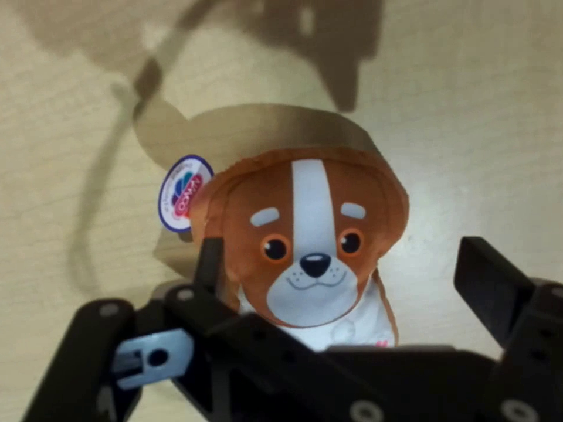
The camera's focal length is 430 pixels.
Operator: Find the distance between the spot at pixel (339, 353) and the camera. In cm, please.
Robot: 9.6
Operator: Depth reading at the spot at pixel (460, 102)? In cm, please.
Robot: 22.5
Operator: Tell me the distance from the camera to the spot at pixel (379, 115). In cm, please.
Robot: 22.5
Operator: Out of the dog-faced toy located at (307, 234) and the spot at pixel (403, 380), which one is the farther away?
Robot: dog-faced toy located at (307, 234)
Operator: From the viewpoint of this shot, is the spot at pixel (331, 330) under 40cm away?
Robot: yep
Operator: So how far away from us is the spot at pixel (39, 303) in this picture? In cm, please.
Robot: 26.4
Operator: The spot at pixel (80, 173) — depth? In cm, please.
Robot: 23.2
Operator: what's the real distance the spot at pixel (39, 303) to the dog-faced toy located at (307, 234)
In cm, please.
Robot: 18.5
